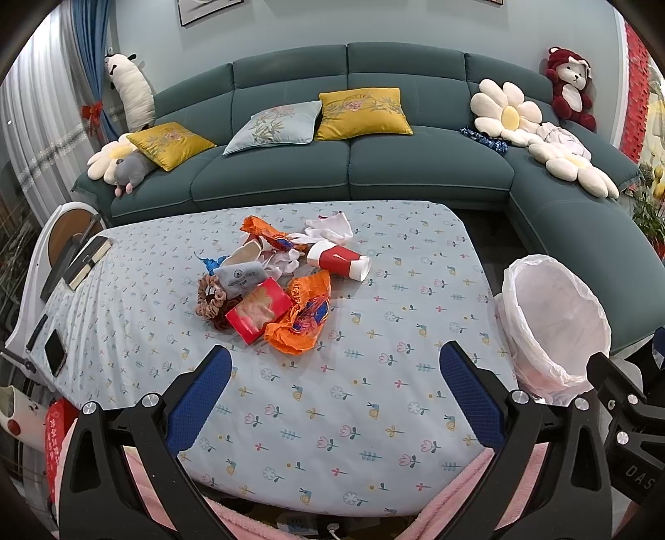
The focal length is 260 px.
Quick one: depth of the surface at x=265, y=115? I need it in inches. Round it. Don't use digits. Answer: Forty inches
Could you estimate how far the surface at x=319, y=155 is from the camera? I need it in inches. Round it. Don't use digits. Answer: Thirty-six inches
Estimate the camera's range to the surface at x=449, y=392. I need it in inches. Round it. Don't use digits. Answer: Eleven inches
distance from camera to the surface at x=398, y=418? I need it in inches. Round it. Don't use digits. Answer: Ten inches
